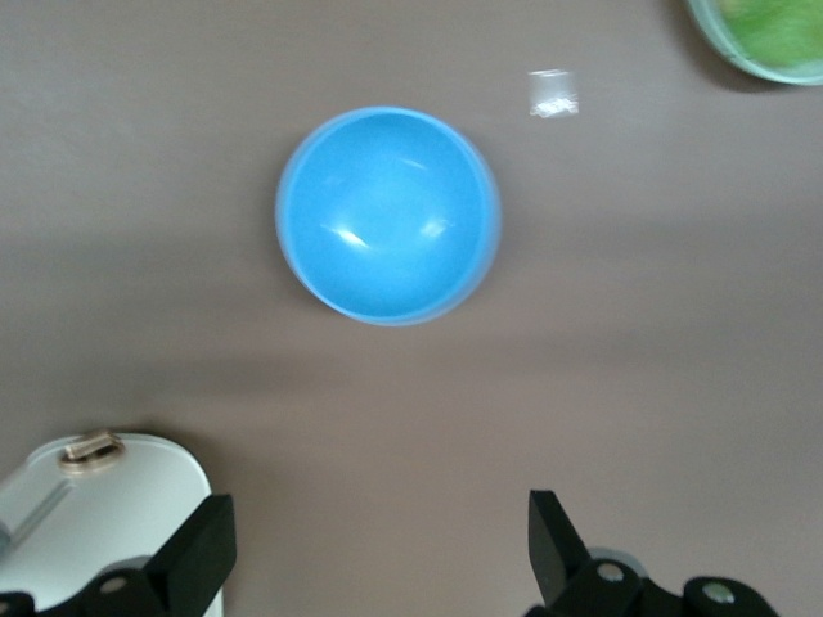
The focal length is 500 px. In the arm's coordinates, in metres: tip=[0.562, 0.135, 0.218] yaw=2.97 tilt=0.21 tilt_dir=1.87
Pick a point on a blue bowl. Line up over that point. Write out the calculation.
Blue bowl: at (387, 211)
Going straight down, the gripper lands at: (372, 313)
Offset right in the picture ~ 0.014 m
Offset up in the picture ~ 0.078 m
Picture right, in the arm's axes = (cos(yaw), sin(yaw)) = (cos(2.97), sin(2.97)) = (-0.985, 0.171)
Picture up, in the arm's axes = (-sin(yaw), cos(yaw)) = (-0.171, -0.985)
Move = offset right * picture right + offset up * picture up = 0.014 * (-0.985, 0.171) + 0.078 * (-0.171, -0.985) = (-0.027, -0.074) m
Goal = tip + move = (0.562, 0.135) + (-0.027, -0.074) = (0.535, 0.061) m
Distance to move = sqrt((-0.027)**2 + (-0.074)**2) = 0.079 m
Lined up to begin with (within 0.02 m)? 0.079 >= 0.02, so no
